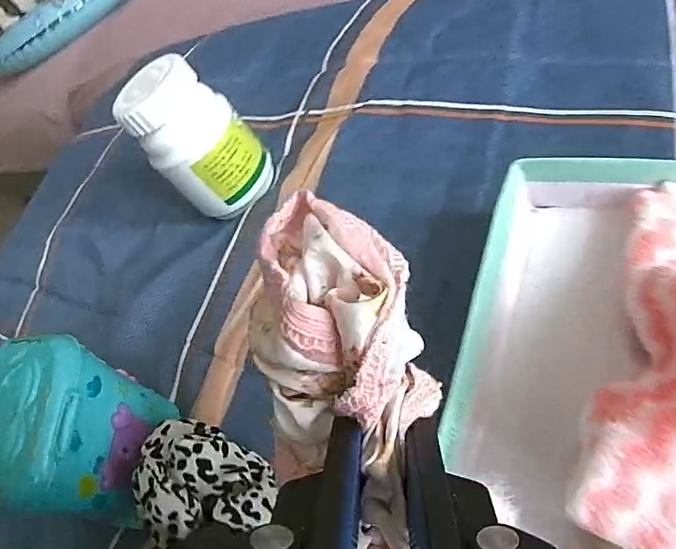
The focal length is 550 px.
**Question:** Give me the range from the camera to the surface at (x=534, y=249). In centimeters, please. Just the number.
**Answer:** 22.3

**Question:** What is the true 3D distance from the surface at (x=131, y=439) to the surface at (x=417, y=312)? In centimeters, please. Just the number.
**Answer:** 14.5

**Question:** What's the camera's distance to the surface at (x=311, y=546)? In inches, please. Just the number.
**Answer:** 3.1

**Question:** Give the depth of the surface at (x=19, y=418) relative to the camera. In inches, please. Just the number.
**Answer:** 7.9

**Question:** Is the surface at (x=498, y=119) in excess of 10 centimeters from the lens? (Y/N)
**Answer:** Y

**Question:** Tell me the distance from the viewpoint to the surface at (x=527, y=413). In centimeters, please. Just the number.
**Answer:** 19.0

